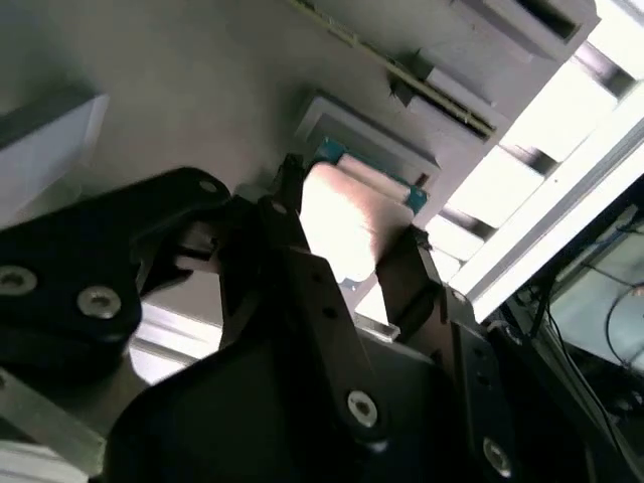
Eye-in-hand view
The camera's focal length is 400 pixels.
**Question:** Distance, the surface at (x=363, y=378) to the surface at (x=288, y=209)? In mm, please. No need to be exact. Answer in JSON.
**Answer:** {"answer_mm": 57}

**Question:** How far away from the viewer does the surface at (x=108, y=172) sit? In mm, please. No need to be exact. Answer in JSON.
**Answer:** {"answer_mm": 167}

**Question:** The surface at (x=122, y=218) — depth? In mm, please. No need to be exact. Answer in JSON.
**Answer:** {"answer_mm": 82}

**Question:** Looking at this photo, what's the depth of the surface at (x=288, y=209)? In mm, please. No need to be exact. Answer in JSON.
**Answer:** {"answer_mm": 113}

**Question:** For this image, determine the depth of the surface at (x=363, y=378). In mm, please. No need to be exact. Answer in JSON.
**Answer:** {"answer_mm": 68}

**Question:** Could you figure out which of the surface at (x=346, y=110) and the surface at (x=620, y=418) is farther away? Answer in JSON.
**Answer:** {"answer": "surface at (x=620, y=418)"}

